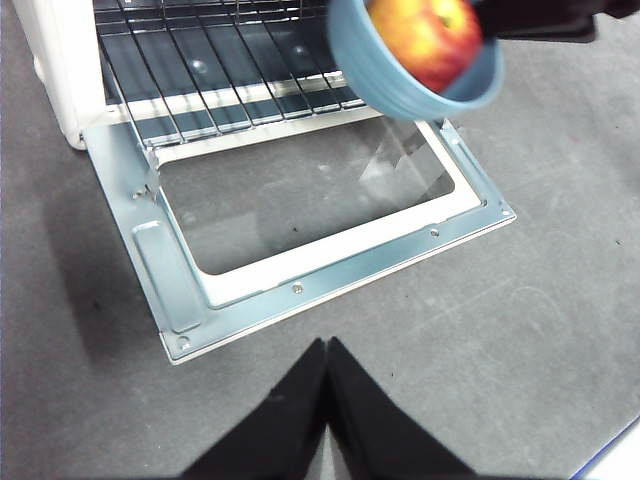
What would it take, sideways and vertically, for the arm to point at the apple in mm? Number only. Use signs: + is right and up.
+62, +90
What would it take, sideways and vertically, for the arm to point at the blue bowl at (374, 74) in mm? Number only. Use signs: + is right and up.
+26, +69
How far is the apple in front of your fingers, counting only the gripper's forward direction in mm? Number only.
195
Along the approach direction, how far is the blue bowl past the fingertips in mm? Number only.
181
